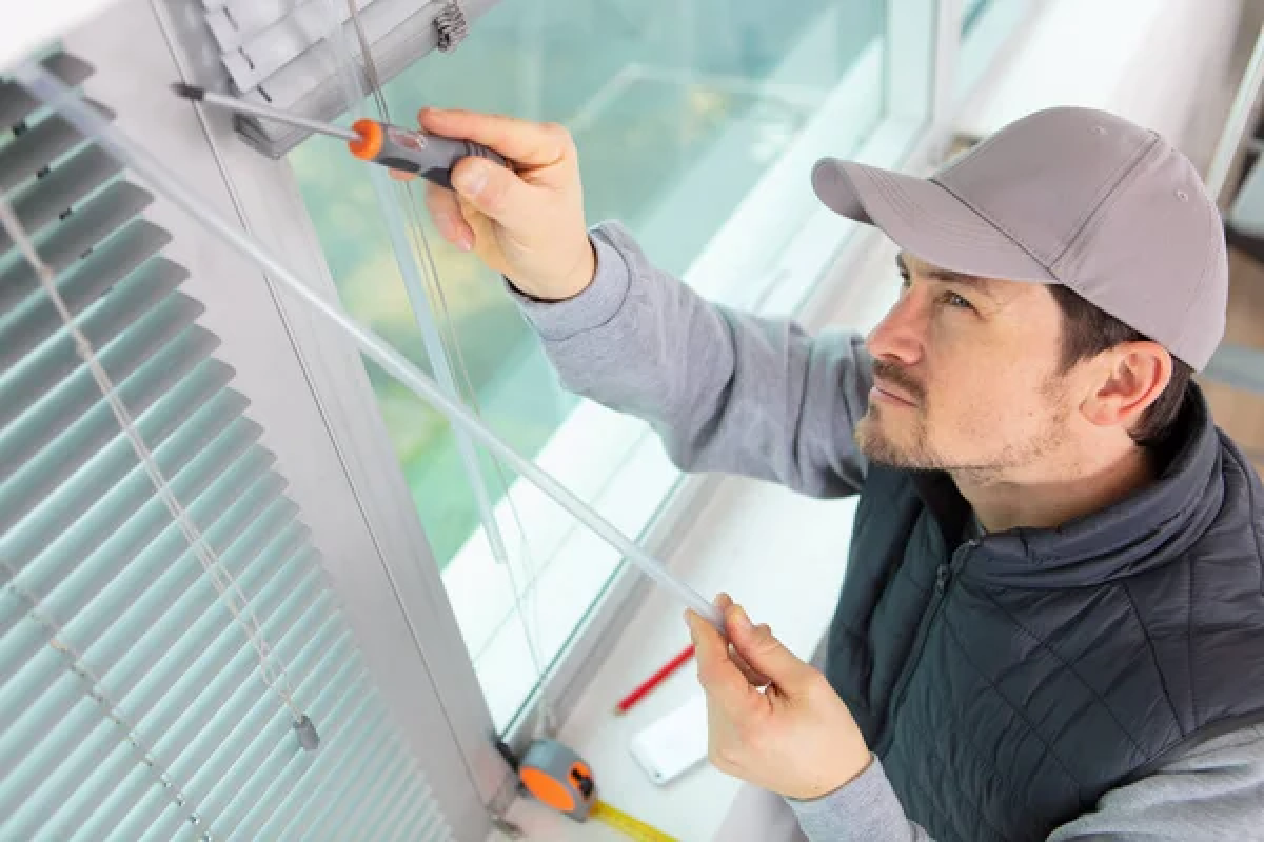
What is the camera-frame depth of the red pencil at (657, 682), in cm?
114.4
